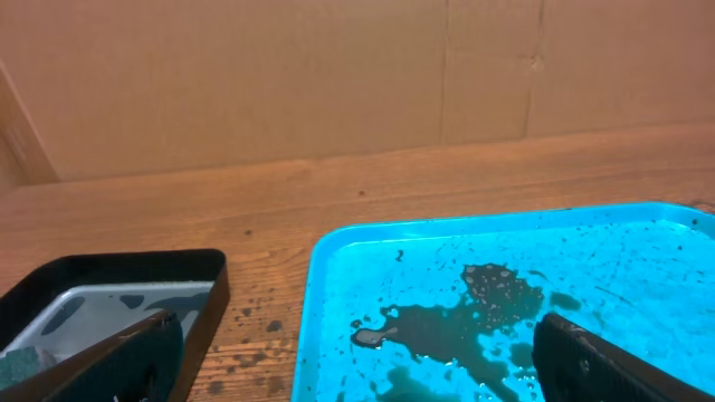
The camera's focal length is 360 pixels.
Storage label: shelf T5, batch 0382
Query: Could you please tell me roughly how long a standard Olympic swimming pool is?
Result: About 50 metres
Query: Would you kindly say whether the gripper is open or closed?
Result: It is open
Query: What's the depth to the cardboard wall at (334, 67)? Answer in centimetres.
Result: The distance between the lens and the cardboard wall at (334, 67) is 54.9 cm.
Query: Please tell me the depth of pixel (663, 359) as seen from the camera. Answer in centimetres.
Result: Pixel (663, 359) lies at roughly 25.1 cm from the camera.
Query: Checking: how far is pixel (37, 362) from my camera right now? Answer in centimetres.
Result: By my estimate, pixel (37, 362) is 26.5 cm from the camera.
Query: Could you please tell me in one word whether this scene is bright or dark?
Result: Bright
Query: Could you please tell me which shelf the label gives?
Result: Shelf T5
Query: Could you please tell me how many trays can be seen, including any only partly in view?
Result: There are two trays in view.
Query: In terms of distance from the camera, by what margin does pixel (202, 32) exceed pixel (418, 284)? Answer in centimetres.
Result: Seen from the camera, pixel (202, 32) lies further off than pixel (418, 284) by about 18.5 cm.
